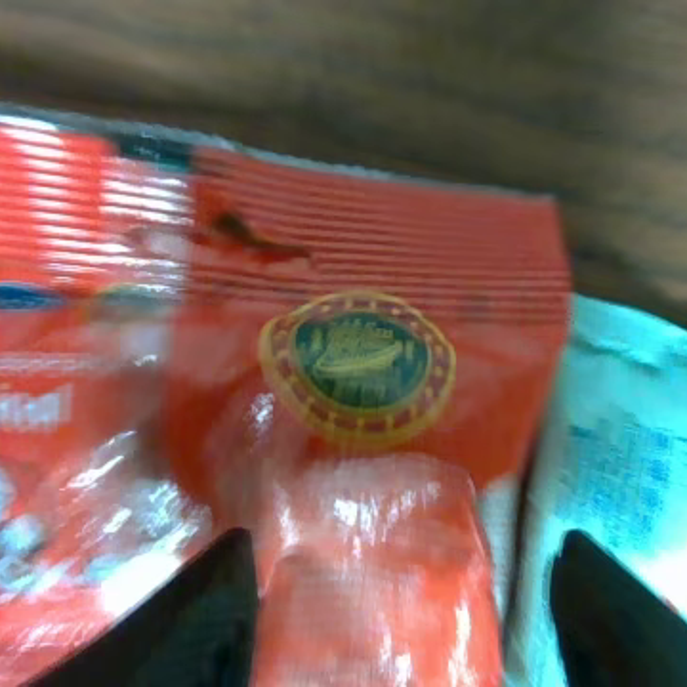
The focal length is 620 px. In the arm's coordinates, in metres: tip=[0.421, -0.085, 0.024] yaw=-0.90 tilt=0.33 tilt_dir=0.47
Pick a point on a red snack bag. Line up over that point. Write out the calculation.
Red snack bag: at (10, 260)
Spot straight below the gripper: (392, 559)
Offset right in the picture ≈ -0.059 m
Offset up in the picture ≈ 0.046 m
Picture right, in the arm's axes = (cos(yaw), sin(yaw)) = (cos(-0.90), sin(-0.90)) = (0.622, -0.783)
Picture up, in the arm's axes = (-sin(yaw), cos(yaw)) = (0.783, 0.622)
Move = offset right × picture right + offset up × picture up = -0.059 × (0.622, -0.783) + 0.046 × (0.783, 0.622) = (-0.001, 0.075) m
Target = tip + move = (0.421, -0.085) + (-0.001, 0.075) = (0.420, -0.010) m
Length of the move = √((-0.001)² + 0.075²) = 0.075 m
Lined up to begin with (within 0.02 m)? 0.075 ≥ 0.02, so no
